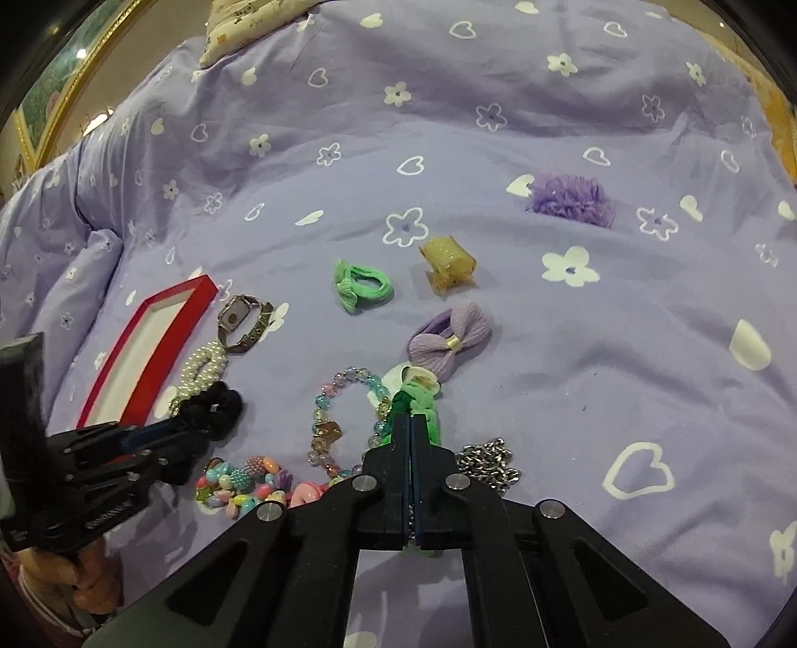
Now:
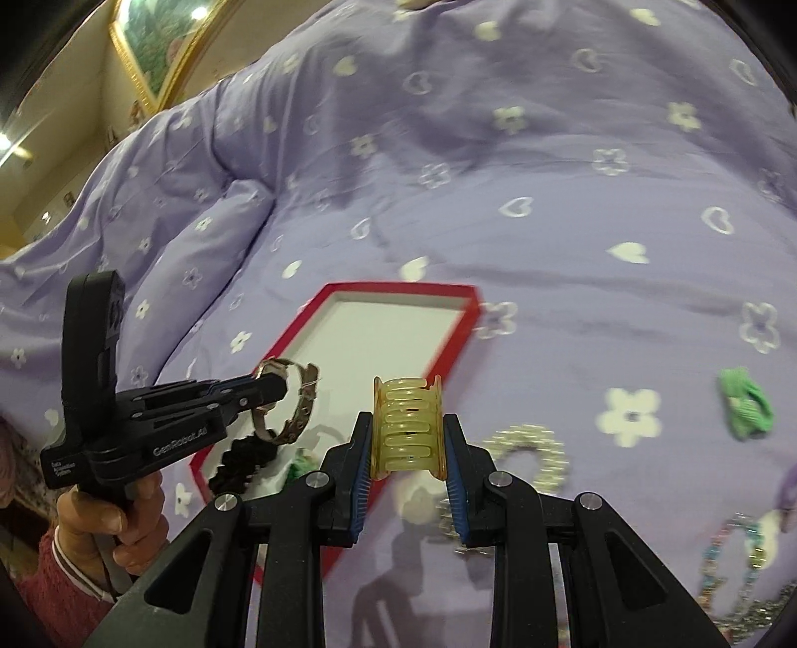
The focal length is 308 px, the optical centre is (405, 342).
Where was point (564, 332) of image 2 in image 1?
[249, 286]
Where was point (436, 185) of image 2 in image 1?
[214, 210]
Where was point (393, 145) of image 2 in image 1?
[188, 185]
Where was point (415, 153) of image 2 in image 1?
[201, 189]
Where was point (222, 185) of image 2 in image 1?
[85, 236]
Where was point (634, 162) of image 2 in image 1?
[347, 148]
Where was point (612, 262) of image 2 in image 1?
[295, 229]
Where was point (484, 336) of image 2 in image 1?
[213, 305]
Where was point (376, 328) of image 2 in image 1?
[166, 321]
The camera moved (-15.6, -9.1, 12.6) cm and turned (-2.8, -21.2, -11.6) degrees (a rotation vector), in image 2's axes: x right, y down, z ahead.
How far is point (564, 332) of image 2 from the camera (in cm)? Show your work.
In image 1: (249, 286)
Lens distortion: too large to triangulate
Depth: about 21.3 cm
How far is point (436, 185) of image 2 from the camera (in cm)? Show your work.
In image 1: (214, 210)
Lens distortion: too large to triangulate
Depth: about 39.4 cm
